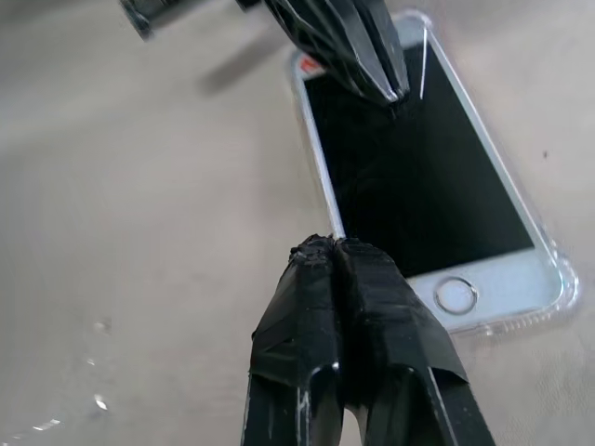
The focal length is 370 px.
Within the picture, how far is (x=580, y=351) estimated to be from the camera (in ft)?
0.31

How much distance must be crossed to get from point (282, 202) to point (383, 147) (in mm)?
40

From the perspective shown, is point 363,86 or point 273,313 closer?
point 273,313

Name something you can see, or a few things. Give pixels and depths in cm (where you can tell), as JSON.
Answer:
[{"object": "home button", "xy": [456, 295], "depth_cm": 10.6}, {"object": "clear plastic phone case", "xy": [561, 297]}]

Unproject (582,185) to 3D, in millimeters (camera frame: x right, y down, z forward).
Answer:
(87, -11, 108)

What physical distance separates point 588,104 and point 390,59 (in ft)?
0.22

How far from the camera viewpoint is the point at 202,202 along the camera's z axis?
137mm

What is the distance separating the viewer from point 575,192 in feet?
0.35

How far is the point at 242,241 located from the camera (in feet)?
0.42

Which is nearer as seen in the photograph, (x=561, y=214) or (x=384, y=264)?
(x=384, y=264)

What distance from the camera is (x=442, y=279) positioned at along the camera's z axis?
4.25 inches

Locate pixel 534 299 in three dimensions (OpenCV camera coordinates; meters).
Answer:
(0.067, 0.021, 0.100)

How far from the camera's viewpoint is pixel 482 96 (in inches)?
4.97

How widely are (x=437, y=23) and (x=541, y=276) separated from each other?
0.10 m

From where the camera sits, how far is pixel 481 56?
13.2cm

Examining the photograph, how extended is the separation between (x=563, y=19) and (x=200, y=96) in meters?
0.14

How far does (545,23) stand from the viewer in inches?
5.25
